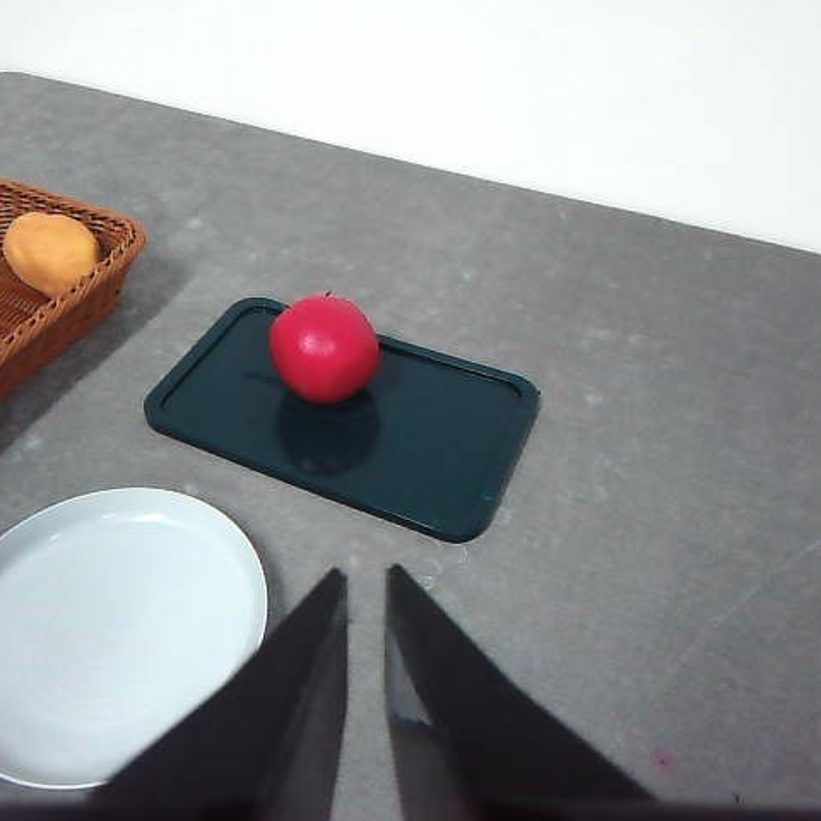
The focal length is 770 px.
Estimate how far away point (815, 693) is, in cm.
43.3
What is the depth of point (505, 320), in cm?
65.4
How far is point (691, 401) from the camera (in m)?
0.590
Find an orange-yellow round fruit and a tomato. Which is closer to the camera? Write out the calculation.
Orange-yellow round fruit: pixel (50, 248), depth ≈ 60.3 cm
Tomato: pixel (324, 346), depth ≈ 52.8 cm
Comparison: 52.8 < 60.3
Answer: tomato
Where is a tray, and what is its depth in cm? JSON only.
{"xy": [419, 452], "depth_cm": 54.4}
